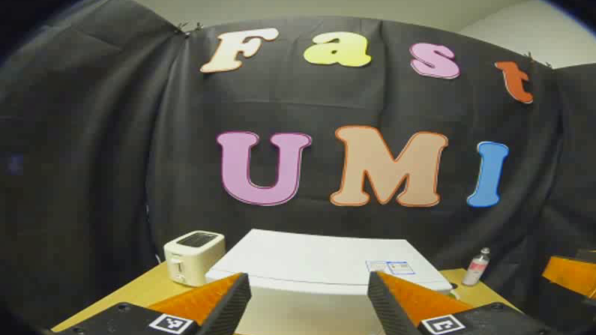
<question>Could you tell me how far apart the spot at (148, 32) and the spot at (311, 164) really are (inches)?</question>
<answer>32.7</answer>
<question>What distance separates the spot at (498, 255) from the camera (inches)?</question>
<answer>24.5</answer>
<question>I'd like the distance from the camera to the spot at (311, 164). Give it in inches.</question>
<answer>28.2</answer>
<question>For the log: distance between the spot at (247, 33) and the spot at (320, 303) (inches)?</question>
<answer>38.9</answer>
